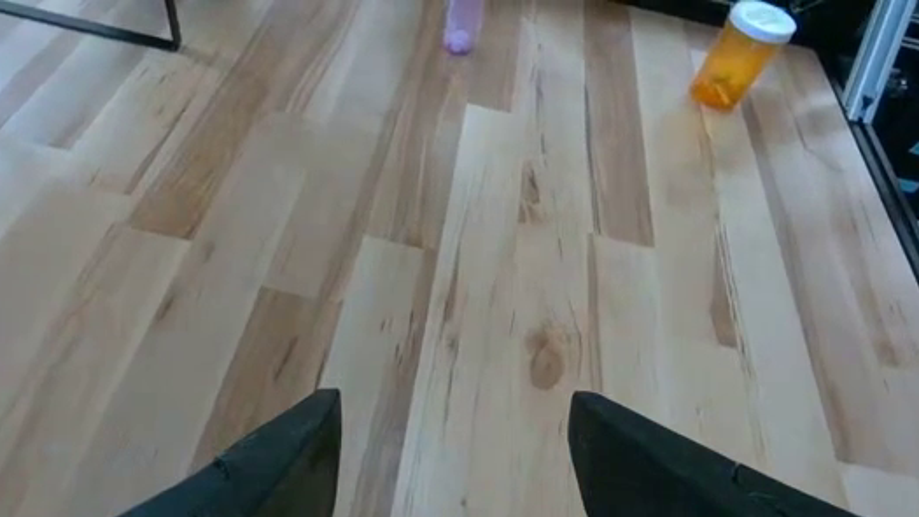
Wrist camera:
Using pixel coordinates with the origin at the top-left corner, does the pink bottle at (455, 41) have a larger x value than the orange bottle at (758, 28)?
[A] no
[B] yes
[A]
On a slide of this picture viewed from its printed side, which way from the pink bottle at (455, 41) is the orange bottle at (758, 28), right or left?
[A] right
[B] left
[A]
